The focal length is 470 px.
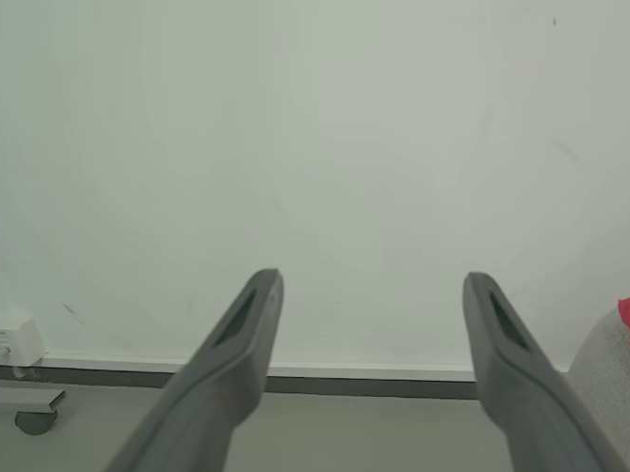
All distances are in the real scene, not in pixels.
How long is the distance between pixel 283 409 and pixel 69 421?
41.4 cm

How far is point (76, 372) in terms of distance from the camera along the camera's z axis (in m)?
0.997

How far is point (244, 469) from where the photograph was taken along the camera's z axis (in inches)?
28.80

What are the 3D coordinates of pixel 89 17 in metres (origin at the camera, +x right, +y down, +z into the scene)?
(-0.323, -0.316, 0.716)

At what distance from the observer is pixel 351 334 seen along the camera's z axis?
79.5cm

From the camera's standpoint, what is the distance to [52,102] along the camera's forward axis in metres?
0.791

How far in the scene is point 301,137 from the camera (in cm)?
68.8

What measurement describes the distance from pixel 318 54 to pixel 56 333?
30.64 inches

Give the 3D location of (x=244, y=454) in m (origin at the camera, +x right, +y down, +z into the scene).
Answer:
(-0.117, 0.361, 0.762)

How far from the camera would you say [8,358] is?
990 millimetres

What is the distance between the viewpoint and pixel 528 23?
1.789 feet

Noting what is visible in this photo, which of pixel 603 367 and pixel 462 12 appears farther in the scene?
pixel 462 12

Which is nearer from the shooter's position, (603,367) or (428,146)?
(603,367)

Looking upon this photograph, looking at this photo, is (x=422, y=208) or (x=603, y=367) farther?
(x=422, y=208)

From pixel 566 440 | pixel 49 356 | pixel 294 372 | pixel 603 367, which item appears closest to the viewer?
pixel 566 440

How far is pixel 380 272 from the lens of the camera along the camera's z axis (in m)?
0.732

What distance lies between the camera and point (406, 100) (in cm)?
62.4

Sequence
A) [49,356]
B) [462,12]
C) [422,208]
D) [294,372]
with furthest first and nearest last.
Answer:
1. [49,356]
2. [294,372]
3. [422,208]
4. [462,12]

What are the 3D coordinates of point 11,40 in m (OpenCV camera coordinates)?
(-0.463, -0.300, 0.769)

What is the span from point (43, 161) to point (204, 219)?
0.968 feet

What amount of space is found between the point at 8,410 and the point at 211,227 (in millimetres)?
517

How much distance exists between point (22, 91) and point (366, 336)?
26.92 inches

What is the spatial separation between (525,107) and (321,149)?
0.944 feet
